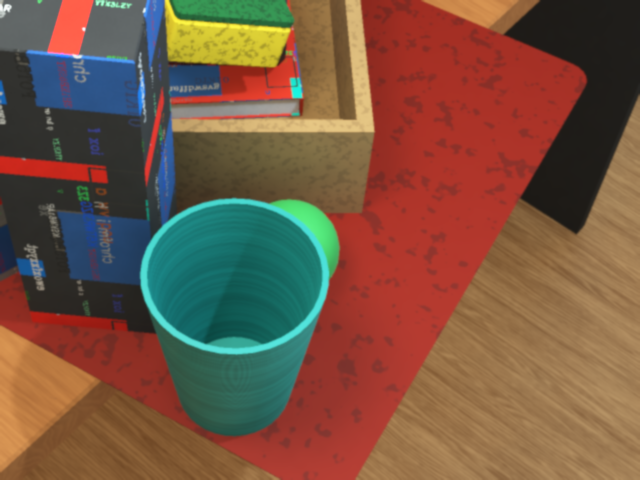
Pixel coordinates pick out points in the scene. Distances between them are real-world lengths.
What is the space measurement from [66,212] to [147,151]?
0.059m

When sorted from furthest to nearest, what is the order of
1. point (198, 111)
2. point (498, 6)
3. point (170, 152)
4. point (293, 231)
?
point (498, 6) > point (198, 111) > point (170, 152) > point (293, 231)

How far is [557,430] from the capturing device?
1361mm

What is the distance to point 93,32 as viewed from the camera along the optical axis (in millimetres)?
482

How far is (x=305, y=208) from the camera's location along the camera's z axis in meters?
0.640

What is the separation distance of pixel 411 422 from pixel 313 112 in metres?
0.683

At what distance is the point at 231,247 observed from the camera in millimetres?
592

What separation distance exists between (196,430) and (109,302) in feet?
0.274

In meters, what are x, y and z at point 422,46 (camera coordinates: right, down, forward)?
(0.071, -0.134, 0.797)

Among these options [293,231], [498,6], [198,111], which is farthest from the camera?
[498,6]

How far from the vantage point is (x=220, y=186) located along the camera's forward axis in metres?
0.680

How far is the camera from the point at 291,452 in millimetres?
611

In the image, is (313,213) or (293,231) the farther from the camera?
(313,213)

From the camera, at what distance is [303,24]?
0.798 meters

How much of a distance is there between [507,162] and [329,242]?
163 mm

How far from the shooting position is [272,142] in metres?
0.650

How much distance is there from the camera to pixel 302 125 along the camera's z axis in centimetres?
64.7

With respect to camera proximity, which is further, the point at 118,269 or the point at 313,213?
the point at 313,213

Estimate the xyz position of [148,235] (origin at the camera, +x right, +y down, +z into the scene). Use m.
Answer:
(-0.085, -0.002, 0.572)

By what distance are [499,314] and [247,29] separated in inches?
33.69

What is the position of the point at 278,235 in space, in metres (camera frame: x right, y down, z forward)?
(-0.021, -0.002, 0.577)

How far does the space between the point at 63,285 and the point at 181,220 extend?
0.093 m
